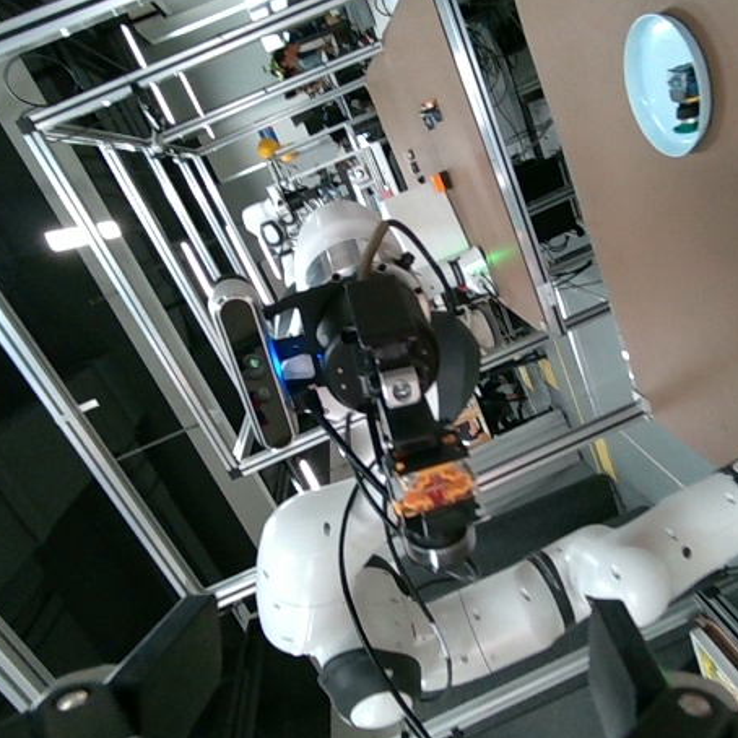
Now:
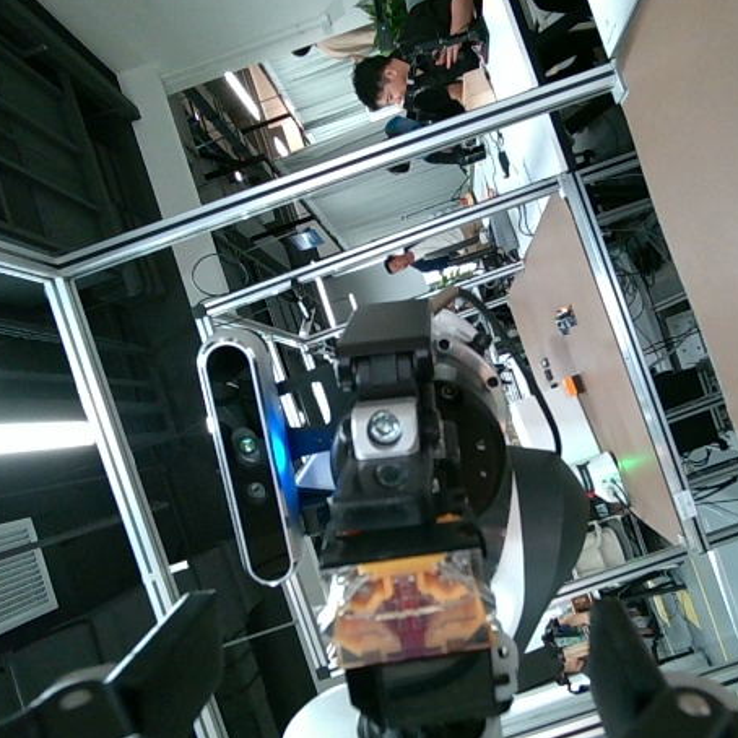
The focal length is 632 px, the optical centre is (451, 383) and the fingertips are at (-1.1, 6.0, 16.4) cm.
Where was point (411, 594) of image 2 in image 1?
[437, 479]
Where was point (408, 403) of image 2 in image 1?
[412, 372]
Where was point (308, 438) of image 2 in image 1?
[287, 345]
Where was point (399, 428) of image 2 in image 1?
[410, 389]
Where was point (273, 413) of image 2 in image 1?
[269, 339]
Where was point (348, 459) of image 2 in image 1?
[379, 405]
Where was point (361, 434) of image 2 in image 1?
[389, 394]
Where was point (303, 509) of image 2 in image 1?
[293, 397]
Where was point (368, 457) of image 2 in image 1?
[394, 407]
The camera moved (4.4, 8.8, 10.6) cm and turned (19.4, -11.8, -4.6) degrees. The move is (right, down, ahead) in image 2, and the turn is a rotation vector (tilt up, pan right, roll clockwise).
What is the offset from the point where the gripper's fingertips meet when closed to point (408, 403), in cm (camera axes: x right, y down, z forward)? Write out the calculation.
In image 1: (412, 372)
Lens distortion: small
Corrected for the turn = (412, 372) rotated by (-19.4, 11.8, 4.6) degrees = (537, 597)
Shift in y = 597 - 403 = 194 px
Pixels from centre = 597 - 383 = 214 px
Depth = (focal length * move down - pixels from centre * move ahead) / shift = (632 * 8.8 - 214 * 10.6) / 194 = (5561.6 - 2268.4) / 194 = 3293.2 / 194 = 17.0 cm
Right of the camera = (x - centre x) * depth / focal length = (408 - 451) * 17.0 / 632 = -1.2 cm
Down from the camera = (y - centre y) * depth / focal length = (403 - 383) * 17.0 / 632 = 0.5 cm
Offset = (right, down, depth) - fingertips = (-1.2, 0.5, 17.0) - (-1.1, 6.0, 16.4) = (-0.1, -5.5, 0.6) cm
Between the fingers? no
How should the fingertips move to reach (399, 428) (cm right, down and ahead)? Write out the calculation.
In image 1: (410, 389)
Lens distortion: small
Corrected for the turn = (410, 389) rotated by (-19.4, 11.8, 4.6) degrees = (534, 616)
Shift in y = 616 - 428 = 188 px
Pixels from centre = 616 - 383 = 233 px
Depth = (focal length * move down - pixels from centre * move ahead) / shift = (632 * 8.8 - 233 * 10.6) / 188 = (5561.6 - 2469.8) / 188 = 3091.8 / 188 = 16.4 cm
Right of the camera = (x - centre x) * depth / focal length = (399 - 451) * 16.4 / 632 = -1.3 cm
Down from the camera = (y - centre y) * depth / focal length = (428 - 383) * 16.4 / 632 = 1.2 cm
Offset = (right, down, depth) - fingertips = (-1.3, 1.2, 16.4) - (-1.1, 6.0, 16.4) = (-0.2, -4.8, 0.0) cm
Between the fingers? no
